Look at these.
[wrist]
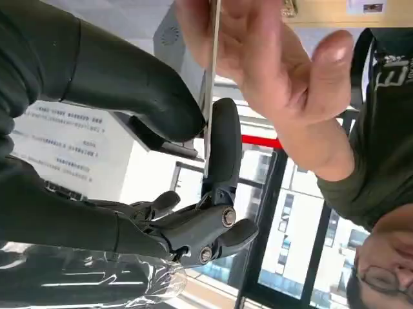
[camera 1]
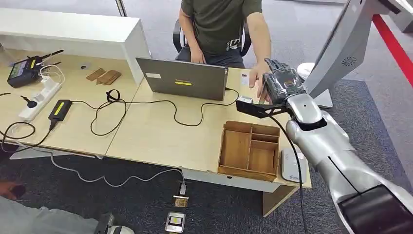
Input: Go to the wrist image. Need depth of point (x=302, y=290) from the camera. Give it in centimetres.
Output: As far as I can tell, point (x=302, y=290) is 277 cm from the camera.
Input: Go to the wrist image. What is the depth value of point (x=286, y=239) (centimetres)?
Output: Measured from the camera, point (x=286, y=239) is 295 cm away.
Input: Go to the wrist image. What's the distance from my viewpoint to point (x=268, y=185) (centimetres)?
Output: Seen from the camera, point (x=268, y=185) lies at a depth of 301 cm.
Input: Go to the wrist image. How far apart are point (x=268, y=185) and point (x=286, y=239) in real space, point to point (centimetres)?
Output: The estimated distance from point (x=286, y=239) to point (x=268, y=185) is 61 cm.
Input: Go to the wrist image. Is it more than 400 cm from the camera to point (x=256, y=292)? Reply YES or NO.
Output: NO
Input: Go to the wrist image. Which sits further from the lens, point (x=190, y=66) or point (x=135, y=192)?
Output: Between point (x=135, y=192) and point (x=190, y=66), the more distant from the lens is point (x=135, y=192).
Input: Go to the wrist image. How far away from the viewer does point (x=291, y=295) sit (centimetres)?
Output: The camera is separated from point (x=291, y=295) by 280 cm.
